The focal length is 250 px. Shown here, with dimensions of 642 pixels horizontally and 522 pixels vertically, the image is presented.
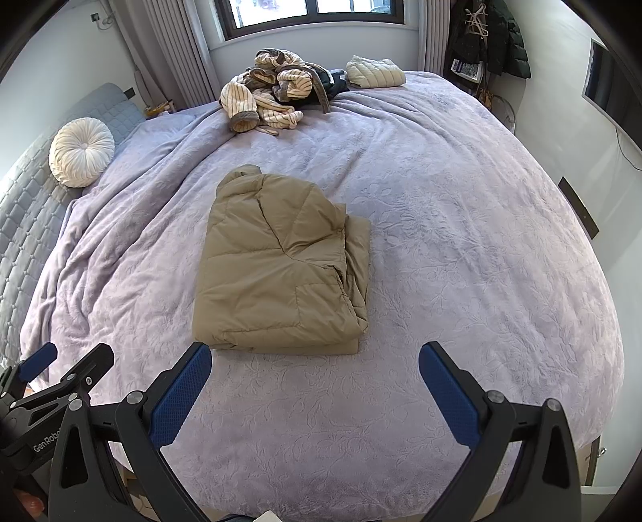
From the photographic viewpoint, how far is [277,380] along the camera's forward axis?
340mm

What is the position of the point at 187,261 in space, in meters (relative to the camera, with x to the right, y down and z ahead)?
(-0.186, -0.021, 0.326)

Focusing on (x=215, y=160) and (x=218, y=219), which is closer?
(x=218, y=219)

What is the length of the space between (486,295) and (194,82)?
188.5cm

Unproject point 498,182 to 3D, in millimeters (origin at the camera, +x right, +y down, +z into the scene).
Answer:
(502, -257, 518)

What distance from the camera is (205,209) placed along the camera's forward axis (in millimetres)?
384

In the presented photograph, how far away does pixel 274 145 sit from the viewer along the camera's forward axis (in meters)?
0.476

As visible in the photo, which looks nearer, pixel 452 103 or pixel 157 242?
pixel 157 242

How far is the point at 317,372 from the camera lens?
13.32 inches

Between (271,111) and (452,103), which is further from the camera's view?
(452,103)

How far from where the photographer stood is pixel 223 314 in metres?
0.220

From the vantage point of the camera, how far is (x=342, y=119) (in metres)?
0.529

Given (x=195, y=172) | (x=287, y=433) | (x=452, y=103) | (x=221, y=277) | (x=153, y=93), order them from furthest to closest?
(x=153, y=93), (x=452, y=103), (x=195, y=172), (x=287, y=433), (x=221, y=277)

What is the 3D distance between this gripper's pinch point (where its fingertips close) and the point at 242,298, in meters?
0.120

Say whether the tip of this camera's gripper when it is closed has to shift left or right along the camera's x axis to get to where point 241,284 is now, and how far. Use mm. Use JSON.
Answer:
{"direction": "left", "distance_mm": 72}

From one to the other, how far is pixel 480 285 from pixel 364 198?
281 millimetres

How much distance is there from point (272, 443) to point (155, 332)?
0.728 feet

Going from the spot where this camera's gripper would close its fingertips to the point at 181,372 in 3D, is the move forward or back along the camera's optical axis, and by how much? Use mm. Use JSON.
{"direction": "back", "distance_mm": 43}

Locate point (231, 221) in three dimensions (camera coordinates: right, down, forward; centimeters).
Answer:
(-9.4, -6.0, 26.0)

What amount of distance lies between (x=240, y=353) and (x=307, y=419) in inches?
5.74

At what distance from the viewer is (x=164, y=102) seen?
4.282 feet

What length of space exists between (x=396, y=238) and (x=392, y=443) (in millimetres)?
336

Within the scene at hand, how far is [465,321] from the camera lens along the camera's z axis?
0.344 meters

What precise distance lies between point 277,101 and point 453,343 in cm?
68.6

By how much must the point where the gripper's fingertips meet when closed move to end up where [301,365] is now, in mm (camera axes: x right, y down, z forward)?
(-23, 94, 218)

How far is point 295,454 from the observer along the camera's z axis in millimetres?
286

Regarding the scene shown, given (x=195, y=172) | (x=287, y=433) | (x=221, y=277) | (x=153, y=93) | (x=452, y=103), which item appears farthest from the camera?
(x=153, y=93)
